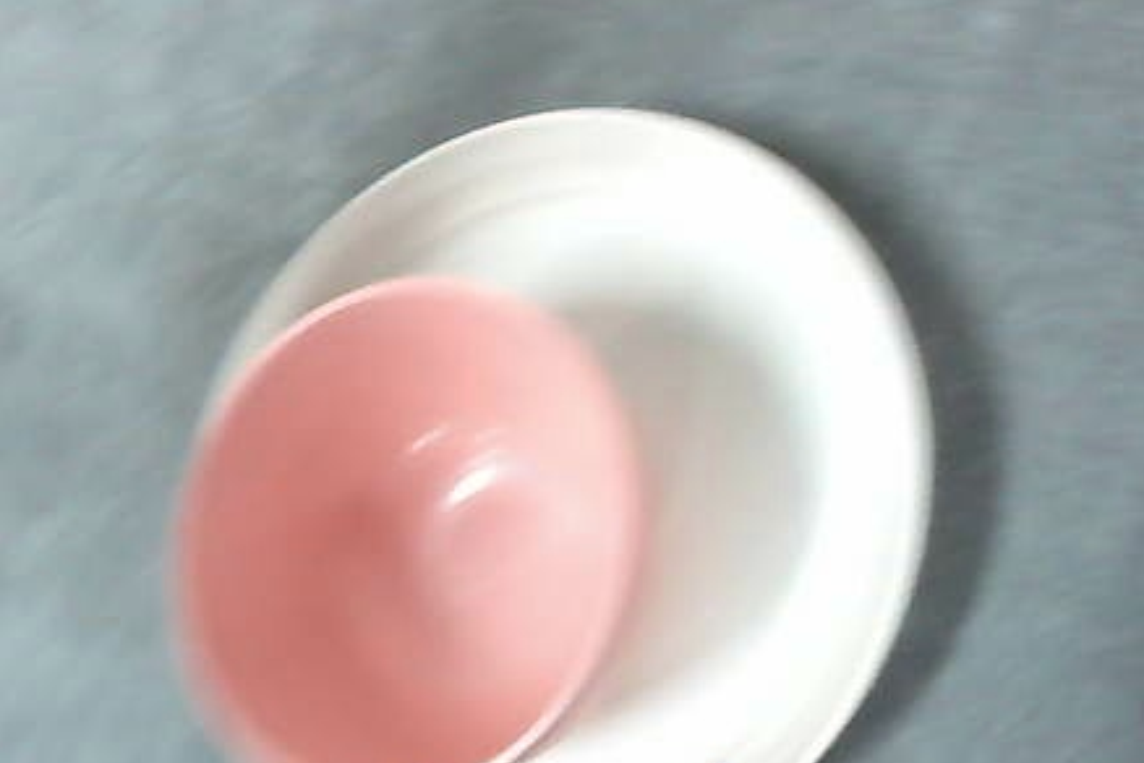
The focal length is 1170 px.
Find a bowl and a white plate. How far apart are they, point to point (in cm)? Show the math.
Bowl: at (413, 500), depth ~ 31.3 cm
White plate: at (737, 309), depth ~ 28.8 cm
Gap across the image ~ 9.4 cm
Depth gap = 31.3 - 28.8 = 2.5 cm
Total distance = sqrt(gap across the image**2 + depth gap**2) = sqrt(9.4**2 + 2.5**2) = 9.7 cm
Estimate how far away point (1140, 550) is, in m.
0.24
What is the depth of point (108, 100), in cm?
43.2
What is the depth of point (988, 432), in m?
0.26
